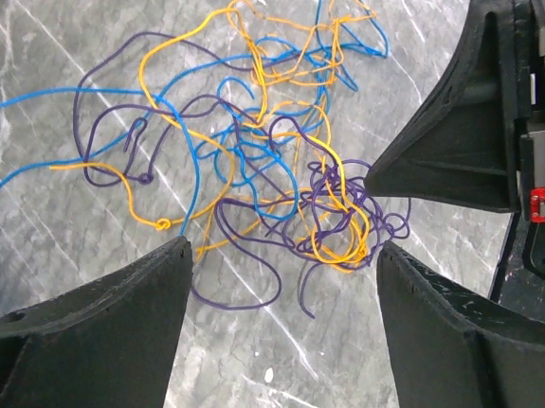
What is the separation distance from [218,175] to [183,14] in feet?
0.442

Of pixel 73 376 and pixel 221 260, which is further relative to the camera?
pixel 221 260

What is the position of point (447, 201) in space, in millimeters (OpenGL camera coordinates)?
(93, 1, -209)

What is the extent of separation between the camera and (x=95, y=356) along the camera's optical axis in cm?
8.2

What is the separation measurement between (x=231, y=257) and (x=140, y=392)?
17.4cm

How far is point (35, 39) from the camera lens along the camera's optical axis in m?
0.288

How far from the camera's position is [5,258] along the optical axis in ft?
0.810

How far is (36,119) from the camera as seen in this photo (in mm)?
273

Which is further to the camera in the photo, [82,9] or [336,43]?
[336,43]

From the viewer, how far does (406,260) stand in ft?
0.374

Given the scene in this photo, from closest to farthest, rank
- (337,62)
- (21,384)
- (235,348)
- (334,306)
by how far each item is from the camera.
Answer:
1. (21,384)
2. (235,348)
3. (334,306)
4. (337,62)

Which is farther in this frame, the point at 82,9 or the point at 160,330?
the point at 82,9

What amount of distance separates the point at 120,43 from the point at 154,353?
10.17 inches

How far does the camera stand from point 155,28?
12.30 inches

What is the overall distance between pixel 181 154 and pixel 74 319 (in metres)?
0.219

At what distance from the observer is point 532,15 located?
0.132 meters

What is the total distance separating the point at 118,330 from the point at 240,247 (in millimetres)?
190

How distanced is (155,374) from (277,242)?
178mm

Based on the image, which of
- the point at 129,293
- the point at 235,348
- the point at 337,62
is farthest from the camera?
the point at 337,62

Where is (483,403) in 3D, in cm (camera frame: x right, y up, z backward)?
(3.3, -3.1, -6.1)

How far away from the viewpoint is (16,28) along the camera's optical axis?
0.287m

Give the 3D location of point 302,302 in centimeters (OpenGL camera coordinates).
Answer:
(2.1, -6.7, -28.0)

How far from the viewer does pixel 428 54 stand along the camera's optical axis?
14.70 inches
